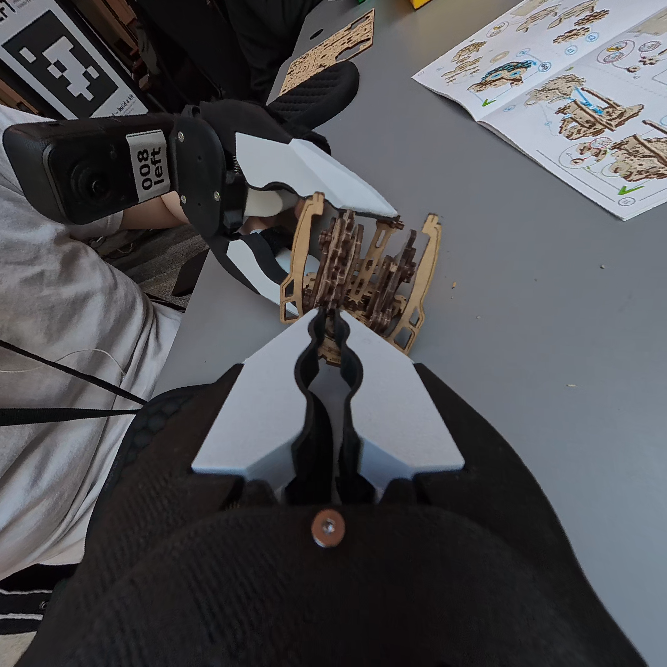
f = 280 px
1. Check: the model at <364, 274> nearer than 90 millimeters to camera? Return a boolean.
False
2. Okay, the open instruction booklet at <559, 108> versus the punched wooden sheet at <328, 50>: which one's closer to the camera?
open instruction booklet
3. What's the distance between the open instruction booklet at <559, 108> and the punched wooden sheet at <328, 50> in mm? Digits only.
499
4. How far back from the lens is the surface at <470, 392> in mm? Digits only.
142
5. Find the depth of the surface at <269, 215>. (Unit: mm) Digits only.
208
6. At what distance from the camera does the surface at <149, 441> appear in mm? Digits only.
205
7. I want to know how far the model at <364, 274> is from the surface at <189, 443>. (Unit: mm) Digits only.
114
